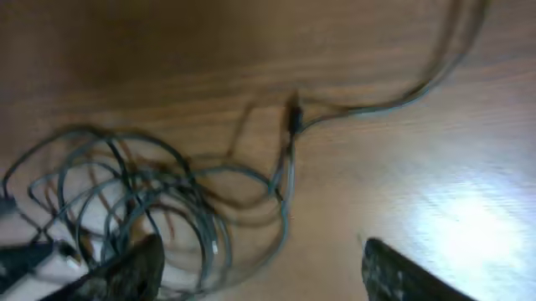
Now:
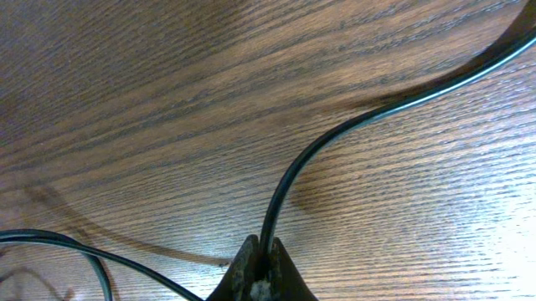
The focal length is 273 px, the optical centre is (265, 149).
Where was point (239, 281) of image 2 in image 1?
on the gripper
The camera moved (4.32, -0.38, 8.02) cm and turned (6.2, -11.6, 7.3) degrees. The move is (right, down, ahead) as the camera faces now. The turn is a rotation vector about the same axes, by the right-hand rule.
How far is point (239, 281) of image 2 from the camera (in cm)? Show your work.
Same point in image 1: it moves with the camera, so can't triangulate
Estimated depth: about 6.2 cm
